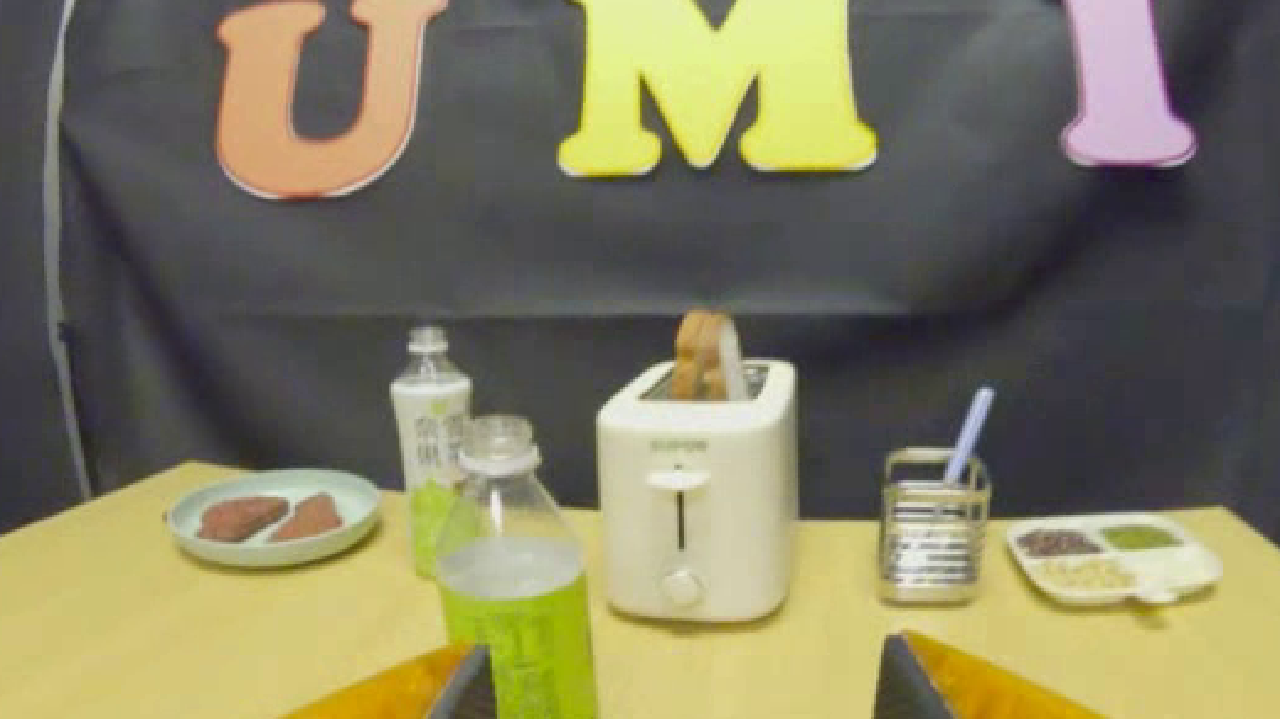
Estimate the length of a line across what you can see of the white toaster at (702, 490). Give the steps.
Real span ≈ 12.7 cm
Edge pixels: (600, 493), (797, 489)
Span in the image = √((797 - 600)² + (493 - 489)²) = 197 px
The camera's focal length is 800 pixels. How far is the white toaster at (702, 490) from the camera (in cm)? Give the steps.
Depth = focal length × real span / span in the image = 800 × 12.7 / 197 = 51.6 cm
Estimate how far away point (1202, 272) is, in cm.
69.2
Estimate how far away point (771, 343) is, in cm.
76.5
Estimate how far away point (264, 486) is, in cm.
68.2
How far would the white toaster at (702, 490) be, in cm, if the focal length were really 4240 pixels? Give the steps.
Depth = focal length × real span / span in the image = 4240 × 12.7 / 197 = 273.3 cm
